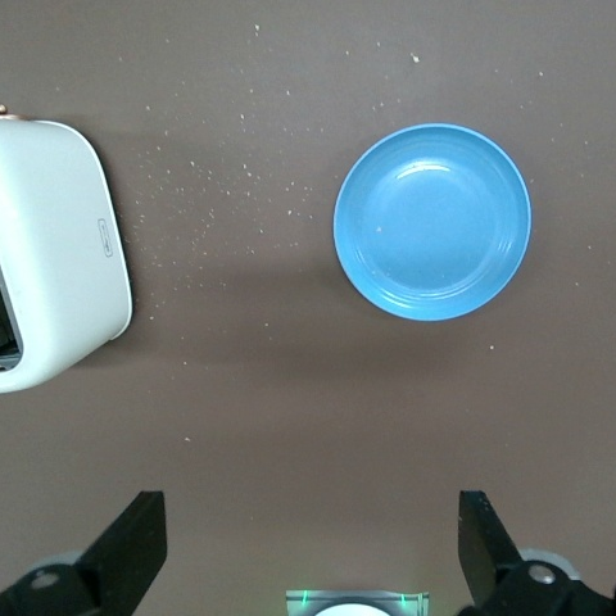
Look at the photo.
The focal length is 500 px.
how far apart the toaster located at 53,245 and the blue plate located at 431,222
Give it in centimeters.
35.0
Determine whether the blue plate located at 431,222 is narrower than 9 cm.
No
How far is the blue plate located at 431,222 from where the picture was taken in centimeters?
51.5
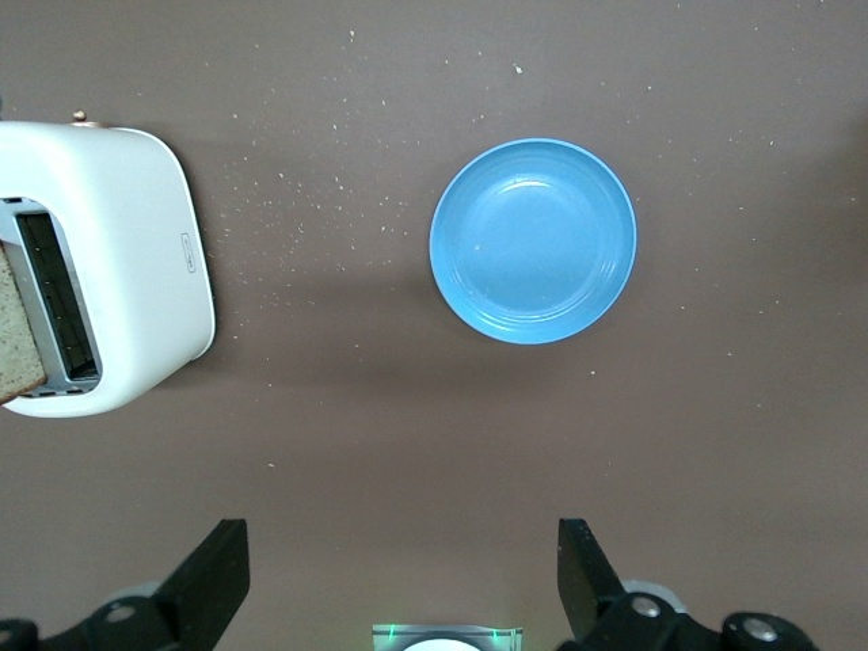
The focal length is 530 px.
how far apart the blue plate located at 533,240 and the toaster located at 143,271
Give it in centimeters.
34.8
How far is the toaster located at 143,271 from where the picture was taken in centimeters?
41.9
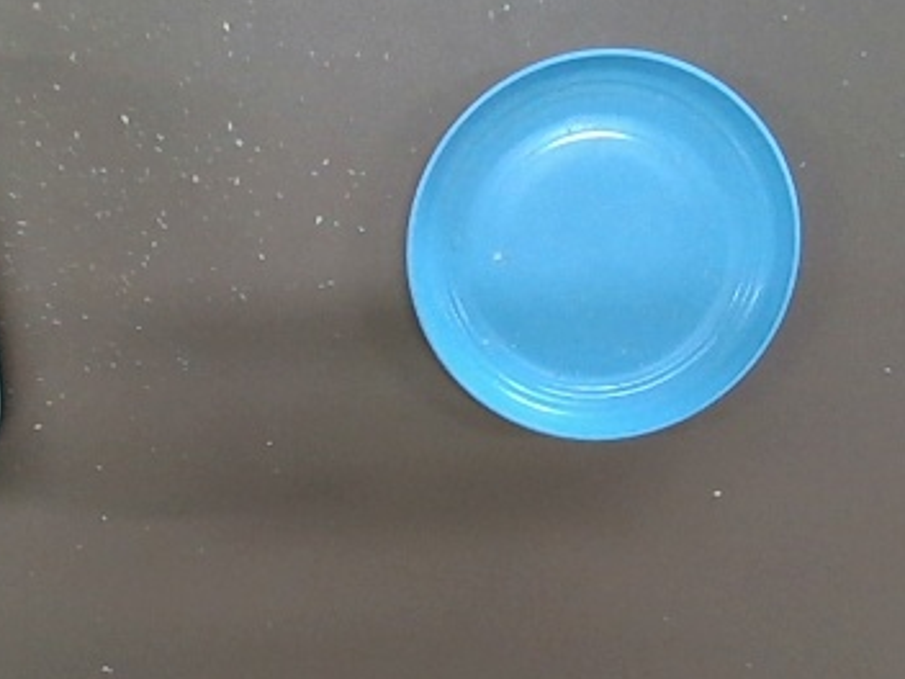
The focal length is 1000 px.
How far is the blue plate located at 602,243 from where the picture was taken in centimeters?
51.8
